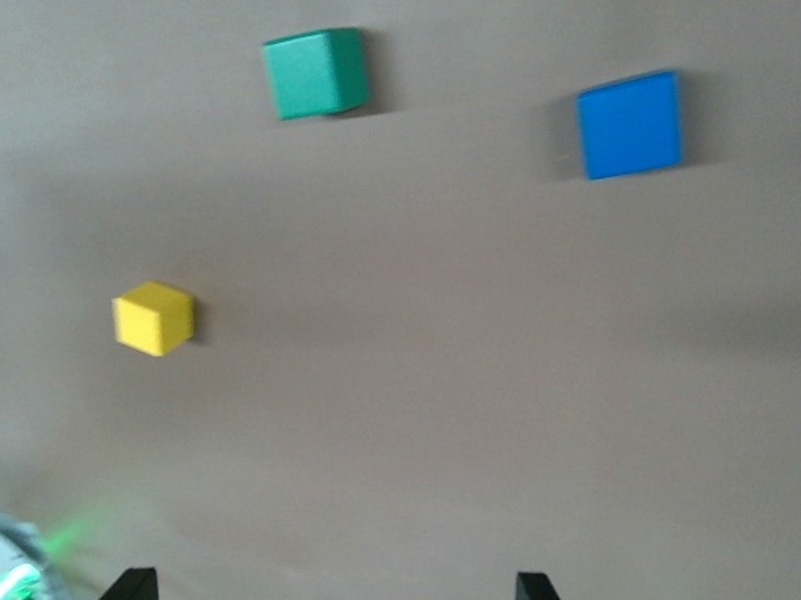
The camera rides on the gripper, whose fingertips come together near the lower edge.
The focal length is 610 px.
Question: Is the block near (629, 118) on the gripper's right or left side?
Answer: right

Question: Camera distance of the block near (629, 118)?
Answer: roughly 0.339m

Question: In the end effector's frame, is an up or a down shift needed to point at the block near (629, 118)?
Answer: up

